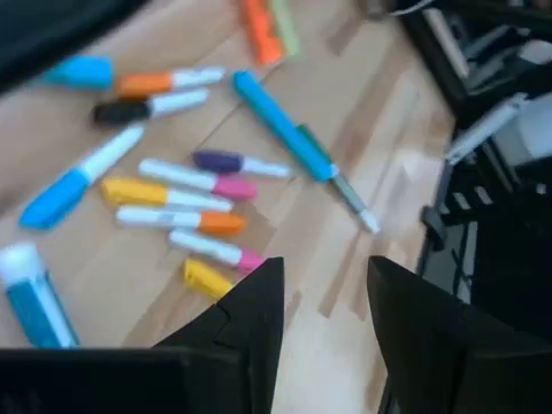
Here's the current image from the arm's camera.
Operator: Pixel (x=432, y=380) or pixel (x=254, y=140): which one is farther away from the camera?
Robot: pixel (x=254, y=140)
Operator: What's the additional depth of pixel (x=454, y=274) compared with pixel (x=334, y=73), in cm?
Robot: 203.6 cm
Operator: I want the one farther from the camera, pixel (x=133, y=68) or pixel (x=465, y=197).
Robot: pixel (x=465, y=197)
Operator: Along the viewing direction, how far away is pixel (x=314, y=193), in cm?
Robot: 34.5 cm
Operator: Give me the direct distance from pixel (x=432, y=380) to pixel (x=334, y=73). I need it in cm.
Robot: 39.1 cm
